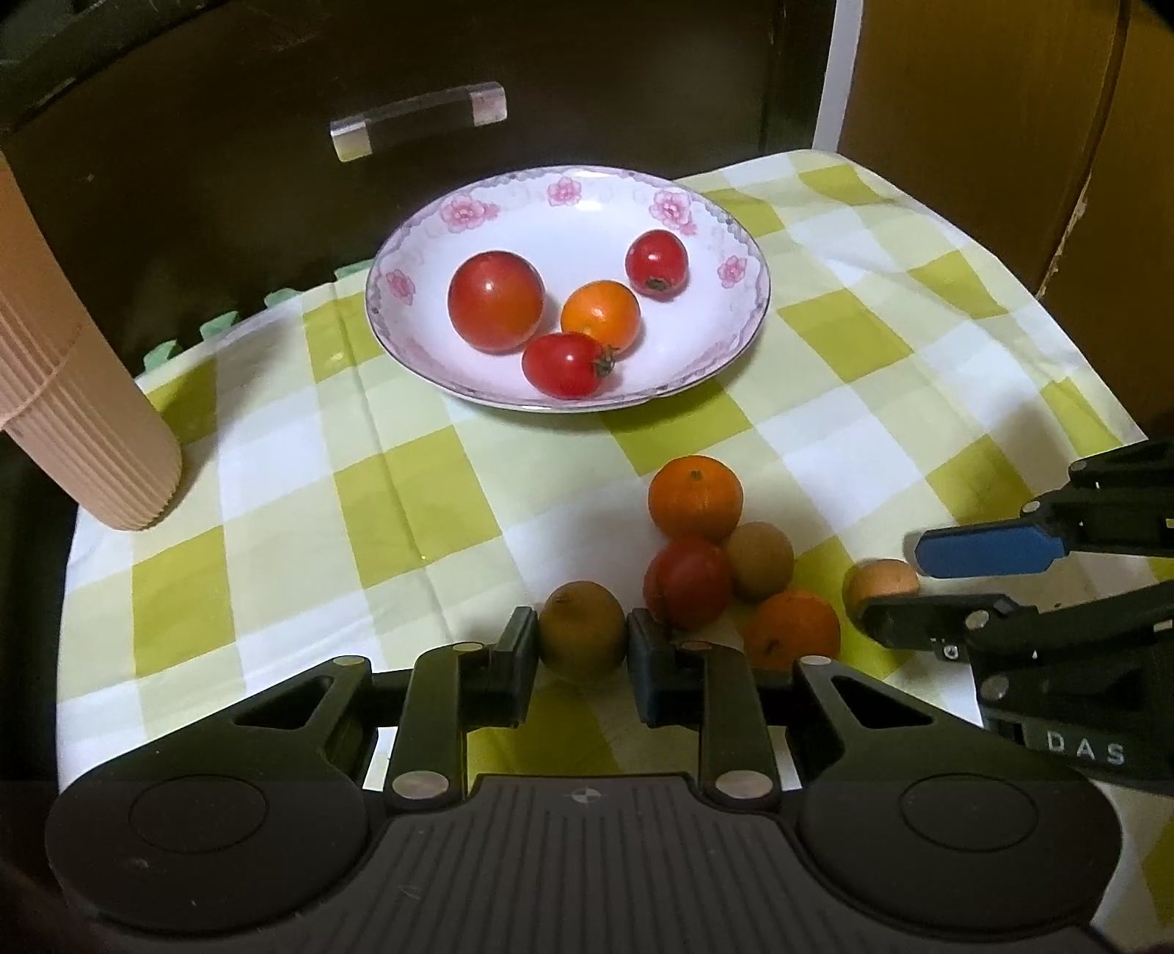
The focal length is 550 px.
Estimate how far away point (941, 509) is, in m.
0.202
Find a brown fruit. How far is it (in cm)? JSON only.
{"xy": [760, 551], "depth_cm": 17.6}
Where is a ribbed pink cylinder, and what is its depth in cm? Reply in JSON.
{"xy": [124, 459], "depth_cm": 17.0}
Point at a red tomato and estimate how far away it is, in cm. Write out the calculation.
Position in the image: (495, 293)
Endpoints: (447, 302), (544, 302)
Span in pixels = 544 - 447 = 97 px
Actual span ≈ 4.1 cm
Distance from the camera = focal length * actual span / span in pixels = 550 * 4.1 / 97 = 23.2 cm
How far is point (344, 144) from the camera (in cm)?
21.5
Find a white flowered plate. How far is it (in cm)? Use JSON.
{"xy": [572, 220], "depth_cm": 28.5}
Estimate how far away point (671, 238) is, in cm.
24.3
